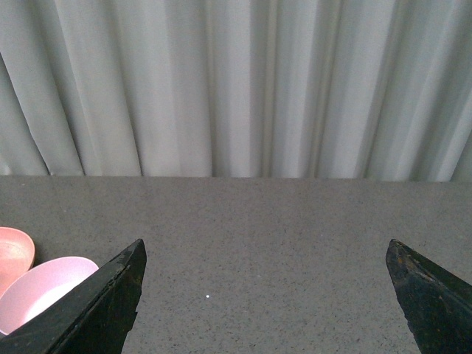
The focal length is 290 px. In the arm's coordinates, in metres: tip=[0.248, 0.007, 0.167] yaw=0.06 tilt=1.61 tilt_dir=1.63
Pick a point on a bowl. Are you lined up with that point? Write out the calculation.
Bowl: at (49, 280)
Where the gripper would land if it went straight down: below the image
Gap right in the image ≈ -0.282 m
Gap up in the image ≈ 0.223 m
Image right, in the arm's axes = (cos(yaw), sin(yaw)) = (cos(0.06), sin(0.06)) = (0.998, 0.060)
Image up, in the arm's axes = (-sin(yaw), cos(yaw)) = (-0.060, 0.998)
Move = gap right × image right + gap up × image up = -0.282 × (0.998, 0.060) + 0.223 × (-0.060, 0.998) = (-0.295, 0.206) m
Target = tip + move = (0.248, 0.007) + (-0.295, 0.206) = (-0.047, 0.213) m
Length of the move = √((-0.295)² + 0.206²) = 0.360 m
Lined up (within 0.02 m)? 0.360 ≥ 0.02, so no
